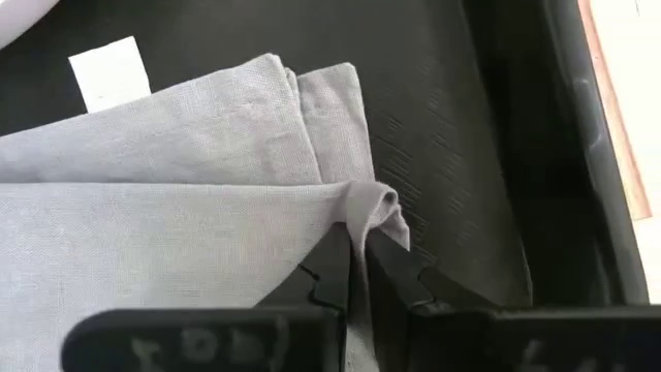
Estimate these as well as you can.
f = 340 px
From the viewpoint of this shot, is the grey napkin at (155, 216) under 20 cm away? True or false?
Answer: True.
what depth is the surface at (233, 164) at
In centimetres, please. Use a full sentence.
Answer: The surface at (233, 164) is at a depth of 11.0 cm.
Could you estimate how far the surface at (146, 105) is from the camera? In centimetres, please. Use a full sentence.
Answer: The surface at (146, 105) appears at a camera distance of 11.1 cm.
Depth reading at the surface at (606, 174)? In centimetres, please. Use a full sentence.
Answer: The surface at (606, 174) is at a depth of 9.3 cm.
